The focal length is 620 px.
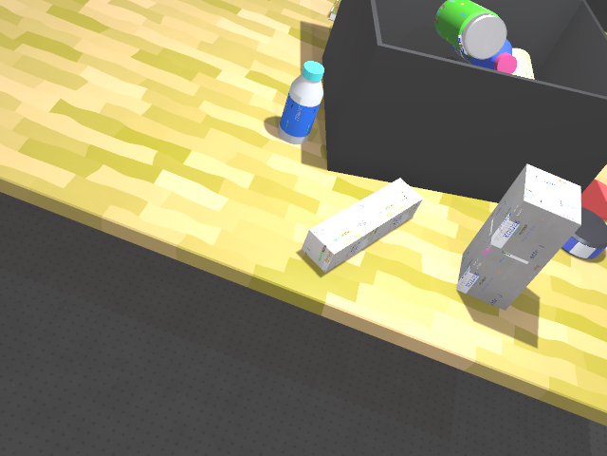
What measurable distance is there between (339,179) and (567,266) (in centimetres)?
36.8

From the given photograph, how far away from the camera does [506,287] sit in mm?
813

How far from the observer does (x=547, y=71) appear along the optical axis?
3.672 feet

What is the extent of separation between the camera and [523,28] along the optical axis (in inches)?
42.81

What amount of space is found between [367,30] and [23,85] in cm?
49.1

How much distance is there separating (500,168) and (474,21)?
8.65 inches

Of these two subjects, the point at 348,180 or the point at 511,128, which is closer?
the point at 511,128

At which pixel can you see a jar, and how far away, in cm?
(470, 28), 85.1 cm

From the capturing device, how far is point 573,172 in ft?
3.090

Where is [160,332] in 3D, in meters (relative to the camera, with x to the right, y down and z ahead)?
(-0.385, 0.280, 1.682)

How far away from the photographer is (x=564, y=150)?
35.79 inches

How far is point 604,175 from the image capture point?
44.25 inches

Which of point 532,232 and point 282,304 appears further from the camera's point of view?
point 282,304

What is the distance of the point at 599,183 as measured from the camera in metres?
1.092

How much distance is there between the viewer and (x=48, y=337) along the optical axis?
5.212 ft

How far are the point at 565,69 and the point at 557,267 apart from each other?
36.3 cm

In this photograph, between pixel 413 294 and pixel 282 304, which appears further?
pixel 282 304

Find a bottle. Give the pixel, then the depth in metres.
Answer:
[302,104], 0.900 metres

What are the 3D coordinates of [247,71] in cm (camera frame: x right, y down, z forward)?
(-9.5, -26.2, 104.6)

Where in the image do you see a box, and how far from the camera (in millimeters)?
(360, 224), 821 millimeters
